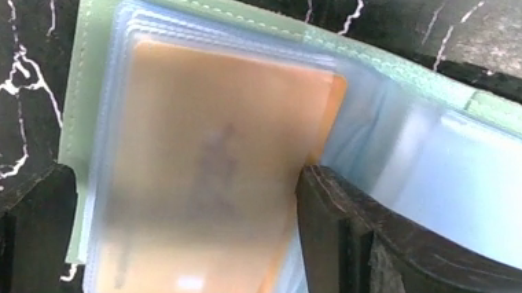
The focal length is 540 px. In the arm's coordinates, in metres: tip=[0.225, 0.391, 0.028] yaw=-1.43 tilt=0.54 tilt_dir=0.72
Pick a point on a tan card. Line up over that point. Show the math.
Tan card: at (219, 131)
Where the gripper would land: (186, 176)
Gap right in the image ≈ 0.009 m
Gap up in the image ≈ 0.015 m
Image right, in the arm's axes = (cos(yaw), sin(yaw)) = (cos(-1.43), sin(-1.43)) = (0.140, -0.990)
Image up, in the arm's axes = (-sin(yaw), cos(yaw)) = (0.990, 0.140)
Move = gap right × image right + gap up × image up = 0.009 × (0.140, -0.990) + 0.015 × (0.990, 0.140) = (0.016, -0.007) m
Target = tip + move = (0.225, 0.391) + (0.016, -0.007) = (0.241, 0.384) m
Distance to move = √(0.016² + (-0.007)²) = 0.017 m
Lined up to begin with (within 0.02 m)? 0.017 < 0.02, so yes
